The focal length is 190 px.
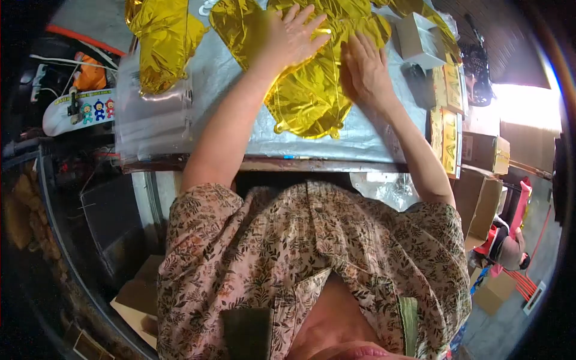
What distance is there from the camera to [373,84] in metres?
0.257

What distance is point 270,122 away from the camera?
1.074 feet

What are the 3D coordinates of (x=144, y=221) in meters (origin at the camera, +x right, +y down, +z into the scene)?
(-0.885, 0.264, 0.905)

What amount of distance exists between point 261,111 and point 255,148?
68mm

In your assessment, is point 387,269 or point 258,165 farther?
point 258,165

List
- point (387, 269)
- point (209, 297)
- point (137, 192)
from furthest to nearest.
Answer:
point (137, 192) → point (387, 269) → point (209, 297)

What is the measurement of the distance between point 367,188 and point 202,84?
3.377 ft

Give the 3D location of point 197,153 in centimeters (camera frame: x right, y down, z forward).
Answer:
(-12.6, -3.8, 24.8)

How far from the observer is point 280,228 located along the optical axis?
0.801ft

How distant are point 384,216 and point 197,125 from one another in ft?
1.310

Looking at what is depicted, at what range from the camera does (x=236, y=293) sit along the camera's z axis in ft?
0.532

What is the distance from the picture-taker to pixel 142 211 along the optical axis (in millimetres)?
897

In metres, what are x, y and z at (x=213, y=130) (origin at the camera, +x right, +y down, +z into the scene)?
(-0.102, -0.071, 0.249)

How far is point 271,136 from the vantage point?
1.093ft

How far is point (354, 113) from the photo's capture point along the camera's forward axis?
33.5cm

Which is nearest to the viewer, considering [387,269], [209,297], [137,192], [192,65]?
[209,297]

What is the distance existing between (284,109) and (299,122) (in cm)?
3.6

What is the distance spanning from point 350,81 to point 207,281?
38.3 cm

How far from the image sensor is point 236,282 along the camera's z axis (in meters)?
0.168

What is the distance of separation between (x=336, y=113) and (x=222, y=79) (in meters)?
0.226

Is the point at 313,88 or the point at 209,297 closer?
the point at 209,297

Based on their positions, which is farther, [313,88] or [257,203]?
[257,203]

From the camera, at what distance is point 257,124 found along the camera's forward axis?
0.327m
